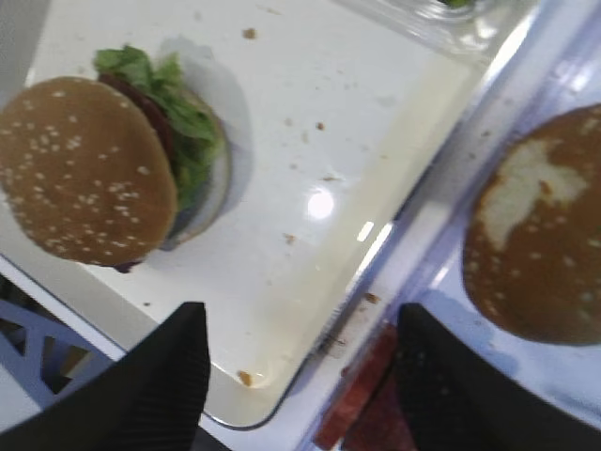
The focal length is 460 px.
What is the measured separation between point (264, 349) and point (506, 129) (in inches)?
6.81

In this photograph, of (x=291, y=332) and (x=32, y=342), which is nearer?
(x=291, y=332)

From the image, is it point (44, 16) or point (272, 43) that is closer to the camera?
point (272, 43)

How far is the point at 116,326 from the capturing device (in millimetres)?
280

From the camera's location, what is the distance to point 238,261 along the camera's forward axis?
0.260 m

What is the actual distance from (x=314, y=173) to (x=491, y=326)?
11.4 cm

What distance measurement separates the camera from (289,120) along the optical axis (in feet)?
0.767

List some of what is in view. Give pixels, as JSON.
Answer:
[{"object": "meat patty", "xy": [366, 404]}]

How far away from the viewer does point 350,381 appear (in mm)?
186

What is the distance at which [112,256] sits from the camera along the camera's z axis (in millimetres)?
212

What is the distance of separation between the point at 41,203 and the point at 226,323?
0.136m

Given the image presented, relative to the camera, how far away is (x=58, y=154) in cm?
18.7

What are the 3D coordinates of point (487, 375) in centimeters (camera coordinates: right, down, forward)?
(3.3, 2.9, 8.3)

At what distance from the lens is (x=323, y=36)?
0.723ft

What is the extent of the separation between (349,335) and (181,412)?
0.186 m

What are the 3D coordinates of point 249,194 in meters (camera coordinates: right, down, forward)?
(-0.029, -0.010, 0.250)

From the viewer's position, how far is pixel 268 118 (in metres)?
0.238

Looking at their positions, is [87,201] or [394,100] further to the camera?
[394,100]
